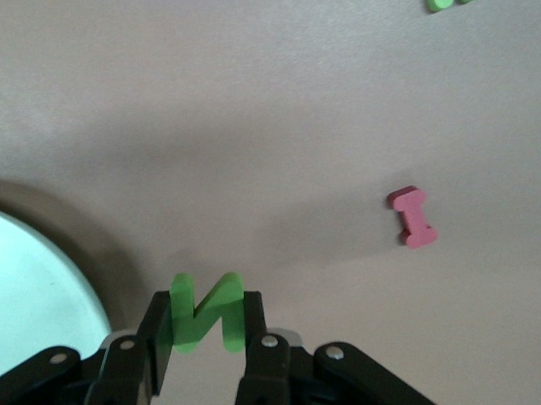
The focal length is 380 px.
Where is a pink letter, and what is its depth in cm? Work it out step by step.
Location: (408, 200)
Endpoints: (403, 189), (423, 245)
Size in pixels = sqrt((423 - 403)^2 + (245 - 189)^2) = 59 px
Real size: about 3.3 cm
Distance = focal length * real size / size in pixels = 380 * 3.3 / 59 = 21.3 cm
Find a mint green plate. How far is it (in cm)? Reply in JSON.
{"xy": [4, 297], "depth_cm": 23.1}
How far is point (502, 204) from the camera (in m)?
0.20
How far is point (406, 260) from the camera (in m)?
0.21
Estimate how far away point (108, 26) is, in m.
0.19
